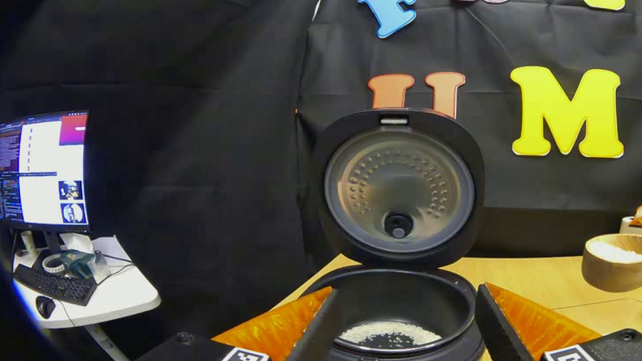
closer one (the wooden table seen at (546, 277), the spot at pixel (372, 198)): the spot at pixel (372, 198)
estimated depth of the spot at pixel (199, 200): 32.3 inches
distance from camera to the spot at pixel (464, 61): 25.8 inches
the spot at pixel (585, 313) z-depth: 10.6 inches
